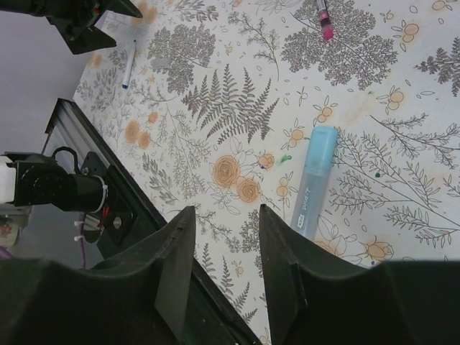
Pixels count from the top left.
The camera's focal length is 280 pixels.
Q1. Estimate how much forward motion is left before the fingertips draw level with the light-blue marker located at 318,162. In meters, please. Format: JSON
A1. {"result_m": 0.095}

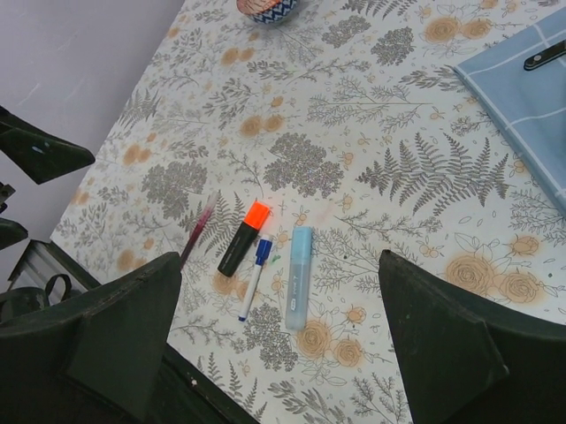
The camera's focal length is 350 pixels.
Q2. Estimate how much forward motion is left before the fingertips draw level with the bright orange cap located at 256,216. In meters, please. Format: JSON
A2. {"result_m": 0.210}

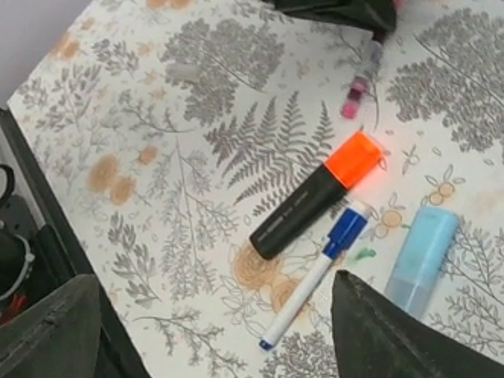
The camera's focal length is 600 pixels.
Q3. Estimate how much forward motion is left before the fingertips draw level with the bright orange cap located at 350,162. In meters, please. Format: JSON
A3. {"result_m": 0.193}

